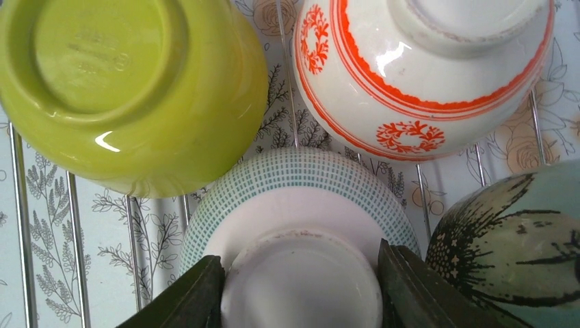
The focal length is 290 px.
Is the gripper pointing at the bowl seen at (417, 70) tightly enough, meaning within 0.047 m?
No.
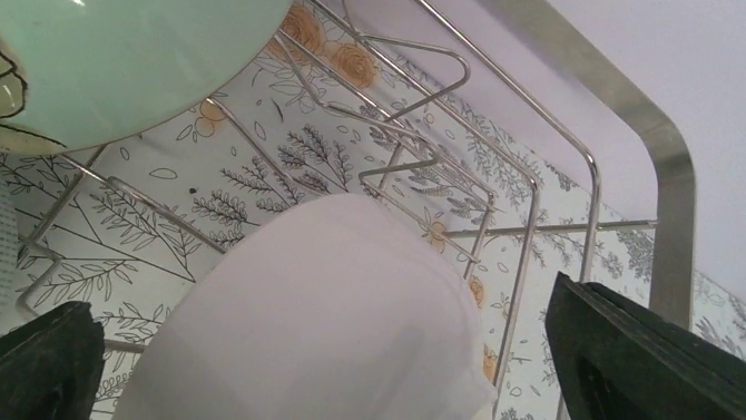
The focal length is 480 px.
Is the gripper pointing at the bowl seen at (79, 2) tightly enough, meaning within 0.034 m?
No.
